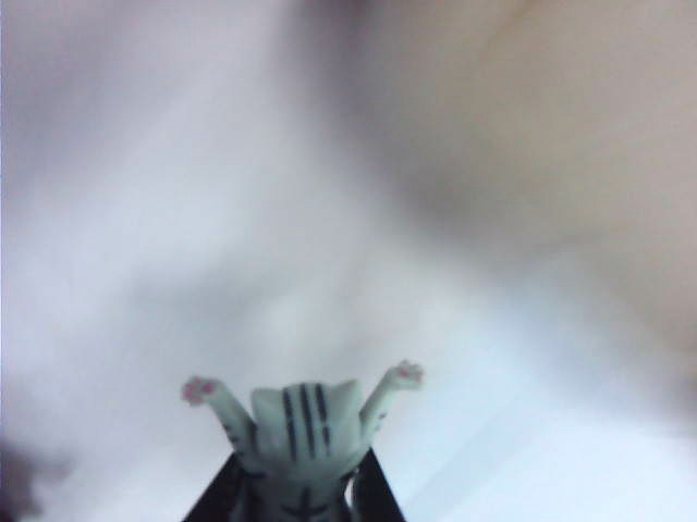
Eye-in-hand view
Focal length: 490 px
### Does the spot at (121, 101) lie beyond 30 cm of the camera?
No.

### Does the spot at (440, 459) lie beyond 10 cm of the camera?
Yes.

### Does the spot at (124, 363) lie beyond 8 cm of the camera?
Yes.

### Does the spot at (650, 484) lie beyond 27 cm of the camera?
No.

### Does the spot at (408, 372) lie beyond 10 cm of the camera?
Yes.

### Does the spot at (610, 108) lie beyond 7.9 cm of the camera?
Yes.

